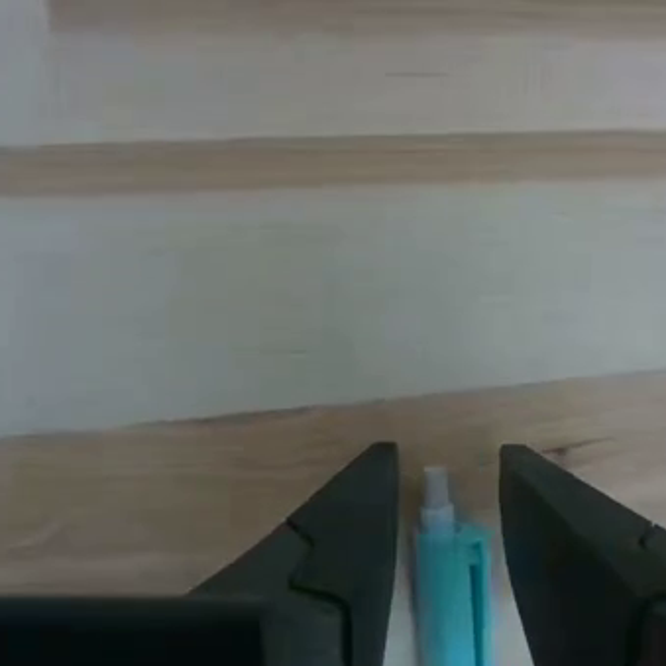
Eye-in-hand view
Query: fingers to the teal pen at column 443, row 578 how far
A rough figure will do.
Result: About 2 cm straight-line.
